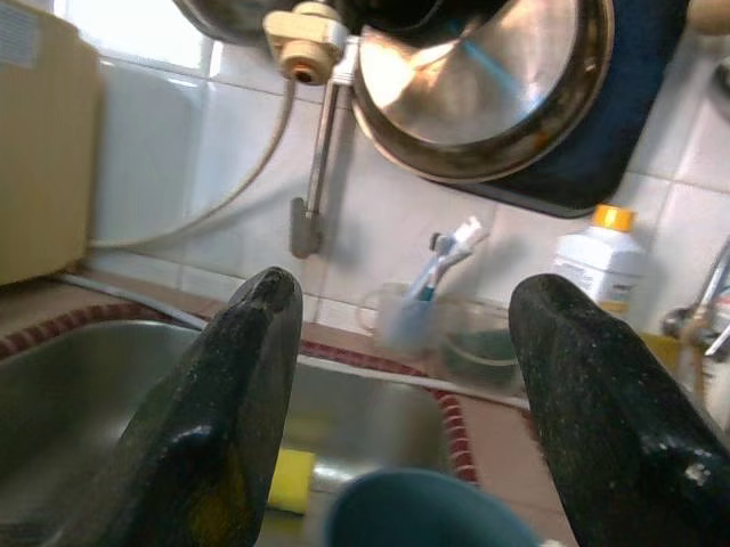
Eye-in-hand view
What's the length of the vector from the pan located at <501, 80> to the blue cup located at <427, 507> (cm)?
~40.2 centimeters
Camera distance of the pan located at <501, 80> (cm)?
45.7 centimeters or so.
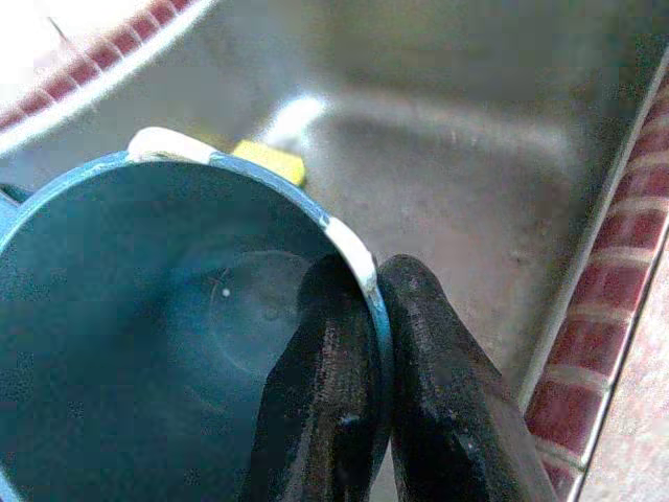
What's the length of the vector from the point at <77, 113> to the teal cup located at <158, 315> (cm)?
~20.9 centimeters
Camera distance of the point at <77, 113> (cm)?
27.5 centimeters or so.
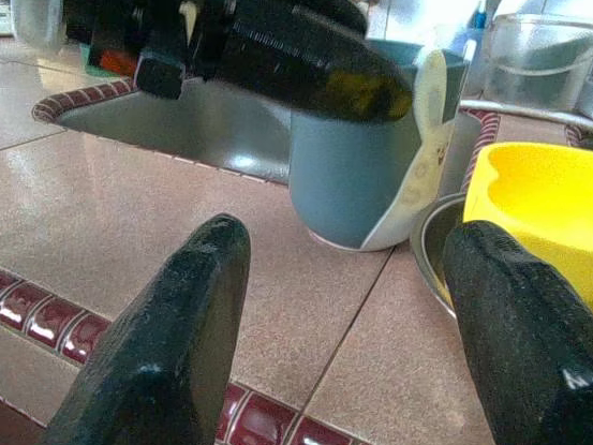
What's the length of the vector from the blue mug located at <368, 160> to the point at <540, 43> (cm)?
~37.3 centimeters
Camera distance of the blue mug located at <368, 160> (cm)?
18.9 centimeters or so.
